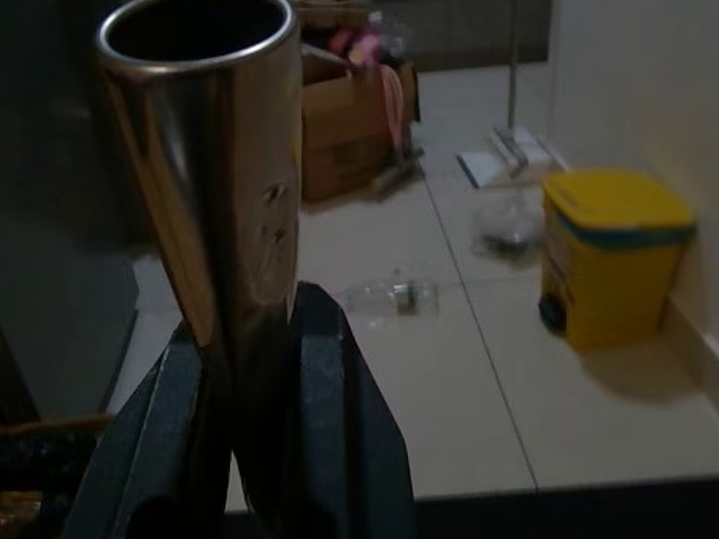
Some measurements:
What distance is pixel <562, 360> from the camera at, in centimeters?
Roughly 122.3 cm.

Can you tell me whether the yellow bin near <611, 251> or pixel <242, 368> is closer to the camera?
Pixel <242, 368>.

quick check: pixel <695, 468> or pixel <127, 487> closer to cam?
Pixel <127, 487> is closest.

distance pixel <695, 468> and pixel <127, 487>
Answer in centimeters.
They're about 112.0 cm apart.

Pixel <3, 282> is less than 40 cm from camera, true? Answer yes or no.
No

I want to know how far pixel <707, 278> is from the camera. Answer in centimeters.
Its depth is about 110.6 cm.

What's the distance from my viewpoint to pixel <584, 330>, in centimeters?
121.4 cm or so.

